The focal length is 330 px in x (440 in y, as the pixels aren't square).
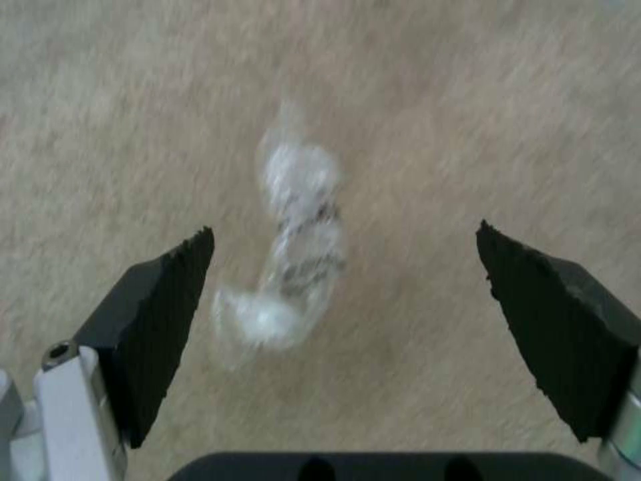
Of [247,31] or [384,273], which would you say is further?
[247,31]

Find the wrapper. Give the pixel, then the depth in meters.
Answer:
[294, 260], 0.277 meters

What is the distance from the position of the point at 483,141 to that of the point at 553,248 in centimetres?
10.1

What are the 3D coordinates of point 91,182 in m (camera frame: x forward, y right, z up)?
(0.355, -0.248, 0.046)

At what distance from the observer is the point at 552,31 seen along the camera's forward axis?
36.3cm

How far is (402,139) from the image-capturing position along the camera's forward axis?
0.342m

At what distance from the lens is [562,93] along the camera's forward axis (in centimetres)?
34.3

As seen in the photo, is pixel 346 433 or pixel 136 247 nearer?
pixel 346 433

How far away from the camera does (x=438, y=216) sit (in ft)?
1.042

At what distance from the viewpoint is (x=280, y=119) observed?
35.9cm

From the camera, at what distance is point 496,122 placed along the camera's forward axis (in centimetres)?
33.9

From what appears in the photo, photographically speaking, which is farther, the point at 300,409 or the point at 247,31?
the point at 247,31

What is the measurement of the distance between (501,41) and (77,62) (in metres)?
0.501

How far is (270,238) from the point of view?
324mm

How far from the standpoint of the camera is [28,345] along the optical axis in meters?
0.311

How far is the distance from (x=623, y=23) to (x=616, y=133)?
108 millimetres

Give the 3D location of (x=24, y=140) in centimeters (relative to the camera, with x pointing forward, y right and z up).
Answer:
(37.3, -33.6, 8.3)

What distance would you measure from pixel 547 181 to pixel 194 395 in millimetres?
366
